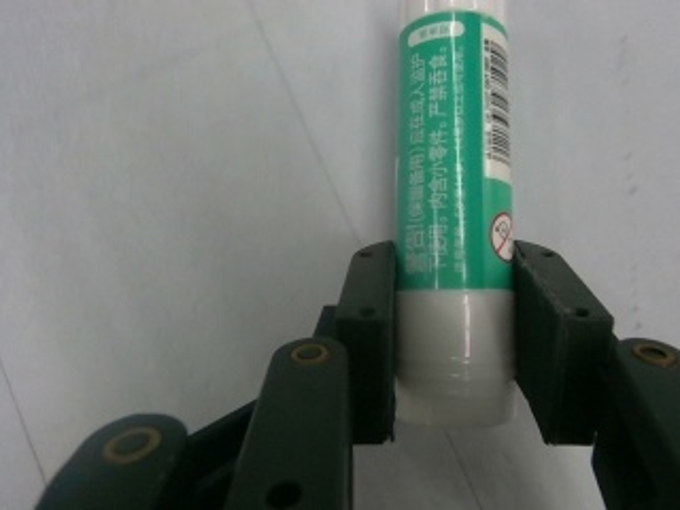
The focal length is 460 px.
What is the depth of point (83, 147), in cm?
11.9
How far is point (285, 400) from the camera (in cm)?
5.7
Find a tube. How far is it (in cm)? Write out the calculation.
Pixel: (453, 166)
Edges: (398, 213), (511, 213)
Apparent span = 511 - 398 = 113 px
Actual span ≈ 2.0 cm
Distance from the camera = focal length * actual span / apparent span = 460 * 2.0 / 113 = 8.1 cm
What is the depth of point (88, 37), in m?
0.121
